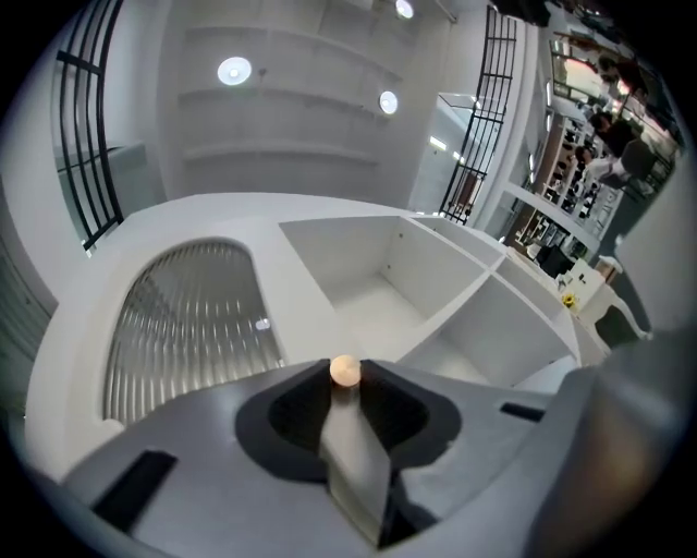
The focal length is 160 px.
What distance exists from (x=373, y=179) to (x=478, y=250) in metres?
5.429

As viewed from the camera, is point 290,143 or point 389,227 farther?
point 290,143

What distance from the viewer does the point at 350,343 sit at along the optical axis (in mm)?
137

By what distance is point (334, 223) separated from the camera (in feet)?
1.286

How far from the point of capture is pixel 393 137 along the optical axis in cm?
397.4

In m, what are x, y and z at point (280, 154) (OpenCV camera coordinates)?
(-1.683, -3.124, 3.340)

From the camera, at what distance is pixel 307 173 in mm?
4009

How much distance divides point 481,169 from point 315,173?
4.435 meters

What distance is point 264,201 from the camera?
1.231 meters

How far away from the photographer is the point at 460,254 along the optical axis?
0.376 meters

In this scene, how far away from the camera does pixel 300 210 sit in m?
1.117

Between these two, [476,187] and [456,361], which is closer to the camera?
[456,361]

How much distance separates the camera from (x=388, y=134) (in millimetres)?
3912

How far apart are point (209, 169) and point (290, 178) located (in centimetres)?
200.7

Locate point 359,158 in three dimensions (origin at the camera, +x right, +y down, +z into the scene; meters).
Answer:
(0.361, -3.664, 4.311)

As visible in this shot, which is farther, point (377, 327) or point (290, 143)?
point (290, 143)

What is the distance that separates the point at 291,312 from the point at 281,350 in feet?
0.120

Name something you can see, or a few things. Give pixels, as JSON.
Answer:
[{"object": "small round wooden knob", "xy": [344, 372]}, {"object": "white cabinet door", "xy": [190, 317]}]
